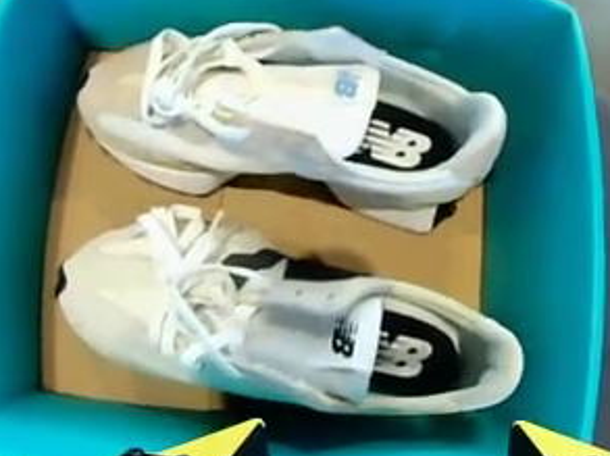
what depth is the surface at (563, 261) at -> The surface at (563, 261) sits about 9.0 inches away.
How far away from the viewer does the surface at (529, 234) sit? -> That's 10.6 inches.
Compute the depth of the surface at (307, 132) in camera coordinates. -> Around 8.9 inches.
